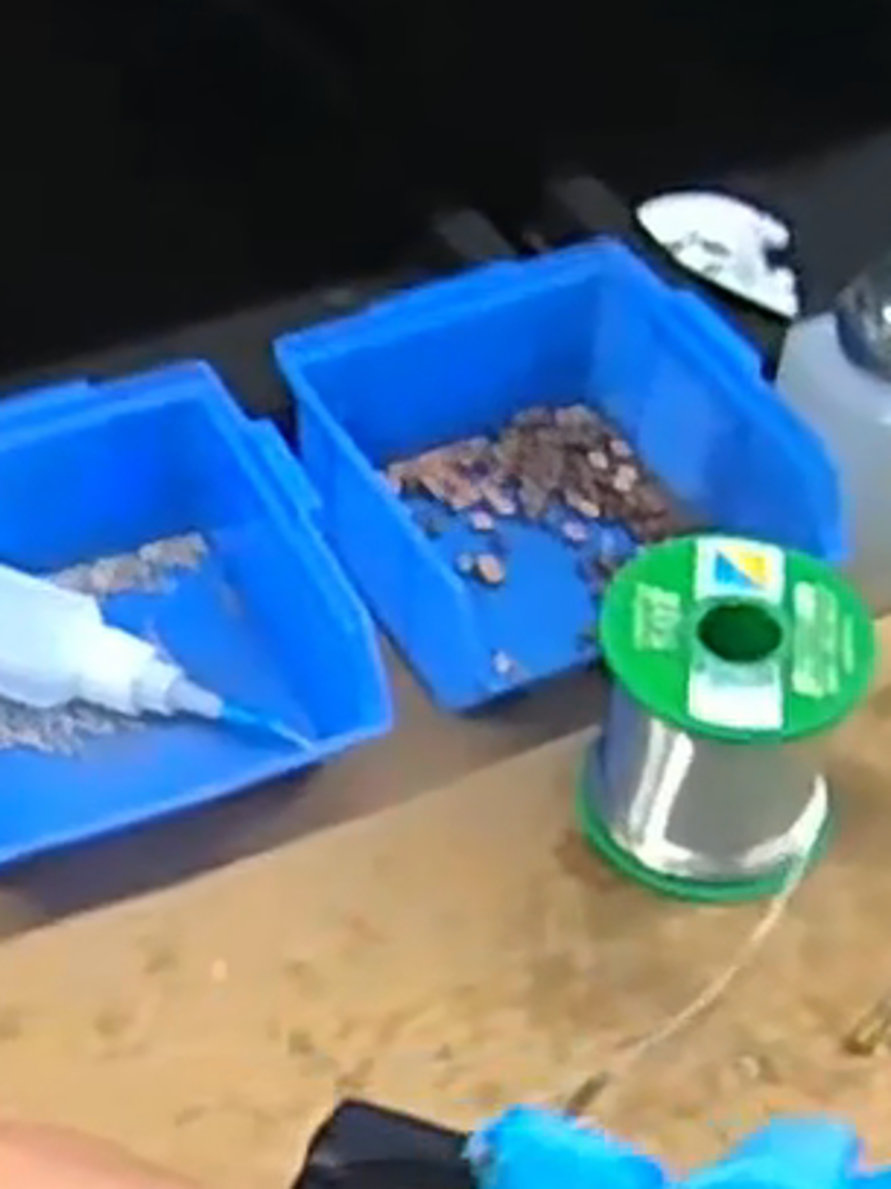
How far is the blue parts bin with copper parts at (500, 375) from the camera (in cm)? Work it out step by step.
Edge pixels: (338, 561), (776, 389)
Physical size ≈ 14.3 cm
Size in pixels = √((776 - 338)² + (561 - 389)²) = 471 px
Focal length ≈ 2000 px
Depth = focal length × physical size / size in pixels = 2000 × 14.3 / 471 = 60.7 cm
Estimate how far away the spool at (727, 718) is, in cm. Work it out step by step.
Edge pixels: (727, 536), (727, 901)
Physical size ≈ 9.7 cm
Size in pixels = 901 - 536 = 365 px
Depth = focal length × physical size / size in pixels = 2000 × 9.7 / 365 = 53.2 cm
